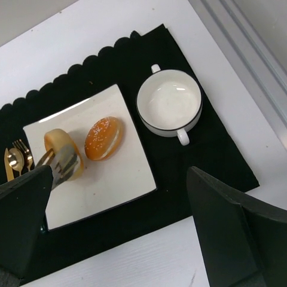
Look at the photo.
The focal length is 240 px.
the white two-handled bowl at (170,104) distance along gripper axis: 24.1 cm
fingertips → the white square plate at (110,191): 27.0 cm
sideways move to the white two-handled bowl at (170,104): 8.1 cm right
